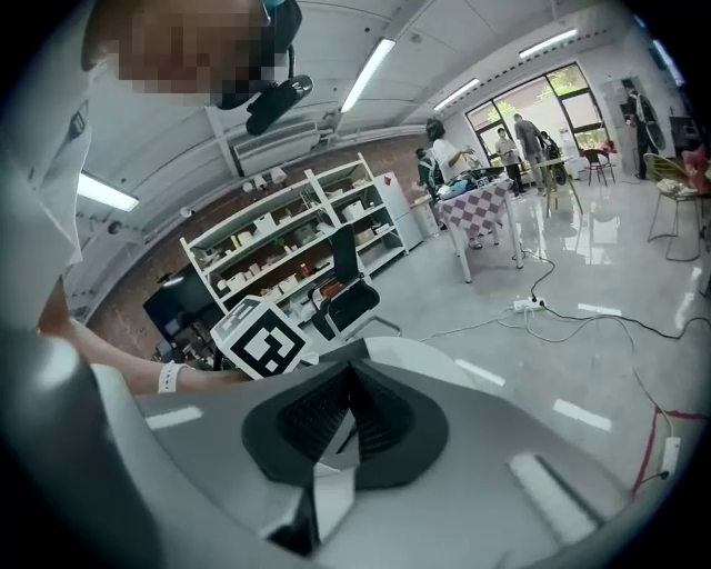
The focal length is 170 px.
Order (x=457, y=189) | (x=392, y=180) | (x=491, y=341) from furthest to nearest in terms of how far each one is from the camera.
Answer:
(x=392, y=180) > (x=457, y=189) > (x=491, y=341)

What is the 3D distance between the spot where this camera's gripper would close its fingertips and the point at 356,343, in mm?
306

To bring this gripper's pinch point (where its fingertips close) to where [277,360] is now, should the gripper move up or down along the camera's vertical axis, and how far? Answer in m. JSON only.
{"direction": "down", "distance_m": 0.021}

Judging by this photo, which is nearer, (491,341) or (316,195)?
(491,341)

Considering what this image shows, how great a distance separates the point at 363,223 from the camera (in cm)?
313.1

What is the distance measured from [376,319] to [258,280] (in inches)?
76.83

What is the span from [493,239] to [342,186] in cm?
265.4

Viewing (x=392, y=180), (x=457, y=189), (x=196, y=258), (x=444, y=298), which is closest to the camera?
(x=457, y=189)

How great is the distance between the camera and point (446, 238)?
272.7cm

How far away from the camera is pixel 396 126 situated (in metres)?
3.184

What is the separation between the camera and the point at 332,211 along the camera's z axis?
93.82 inches

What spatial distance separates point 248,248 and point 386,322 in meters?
2.093

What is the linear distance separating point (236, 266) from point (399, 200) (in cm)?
305.7

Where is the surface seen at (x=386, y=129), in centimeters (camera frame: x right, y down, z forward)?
(73.1, -321.3, 284.8)

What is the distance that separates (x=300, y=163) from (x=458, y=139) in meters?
4.489

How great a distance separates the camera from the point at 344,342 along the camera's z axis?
111.2 cm

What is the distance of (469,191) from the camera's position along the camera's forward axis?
1.089 m

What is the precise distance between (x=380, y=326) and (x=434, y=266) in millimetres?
1145

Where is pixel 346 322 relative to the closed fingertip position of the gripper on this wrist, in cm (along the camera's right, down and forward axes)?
(-3.4, 24.8, 102.6)

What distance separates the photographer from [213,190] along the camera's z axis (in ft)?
6.732

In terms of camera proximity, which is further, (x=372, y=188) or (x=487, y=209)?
(x=372, y=188)

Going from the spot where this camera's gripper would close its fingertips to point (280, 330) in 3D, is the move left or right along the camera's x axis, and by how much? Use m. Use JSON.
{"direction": "left", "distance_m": 0.060}

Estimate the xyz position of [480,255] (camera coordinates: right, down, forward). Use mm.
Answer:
(1516, -286, 1686)

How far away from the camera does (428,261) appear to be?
2.307m

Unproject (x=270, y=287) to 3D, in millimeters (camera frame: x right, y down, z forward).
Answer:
(-1323, 130, 2564)

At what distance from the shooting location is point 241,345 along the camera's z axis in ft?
0.398
